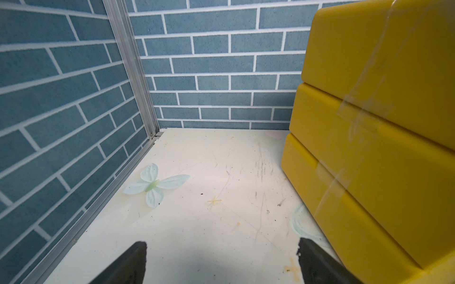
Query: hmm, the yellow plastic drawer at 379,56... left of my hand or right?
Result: Right, no doubt.
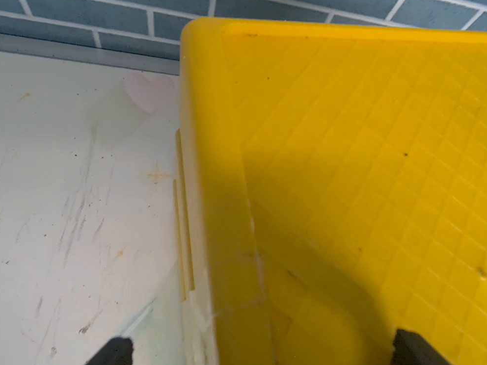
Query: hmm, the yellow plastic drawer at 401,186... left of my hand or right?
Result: Right, no doubt.
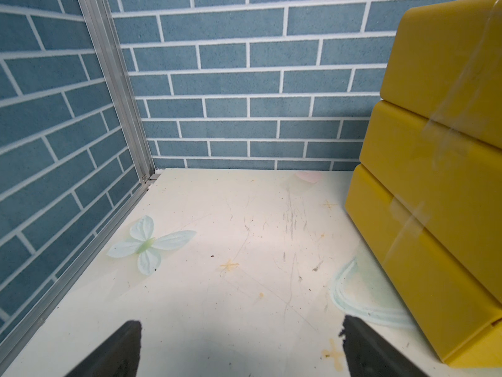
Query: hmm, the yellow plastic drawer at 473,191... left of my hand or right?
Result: Right, no doubt.
